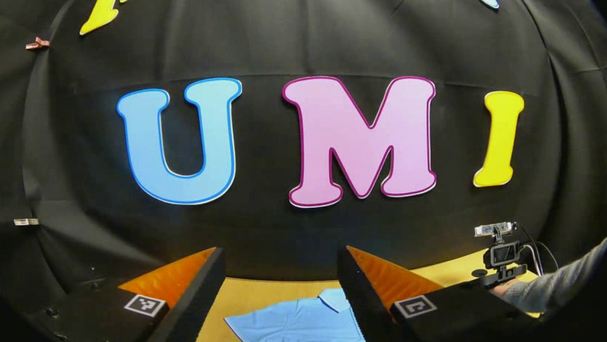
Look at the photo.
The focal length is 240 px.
(1) What's the z-distance of the spot at pixel 244,19 from the camera, in metres? Answer in a sentence.
Solution: The depth is 0.41 meters.
(2) Which is the closer of the two, the spot at pixel 257,63 or the spot at pixel 443,212? Answer in a sentence.
Solution: The spot at pixel 257,63 is closer.
(3) Camera-to-spot at pixel 454,110 range, in metres? Tell me briefly.
Solution: 0.46 meters from the camera.
